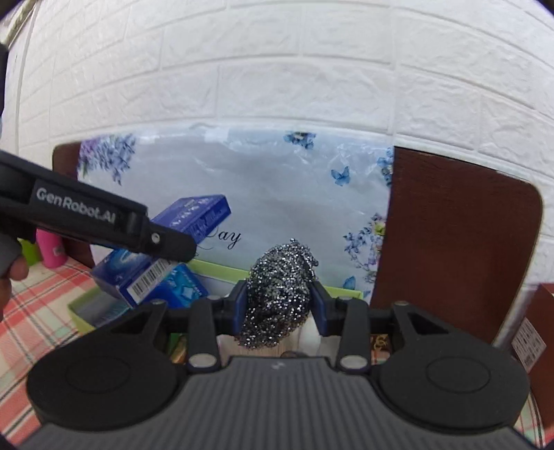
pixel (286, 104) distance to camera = 254 mm.
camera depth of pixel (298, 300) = 122 mm.
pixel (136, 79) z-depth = 294 mm.
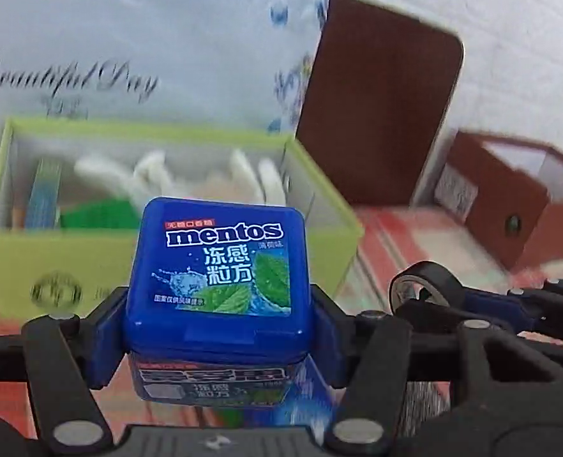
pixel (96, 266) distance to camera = 289 mm.
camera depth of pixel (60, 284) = 289 mm.
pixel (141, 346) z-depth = 126 mm.
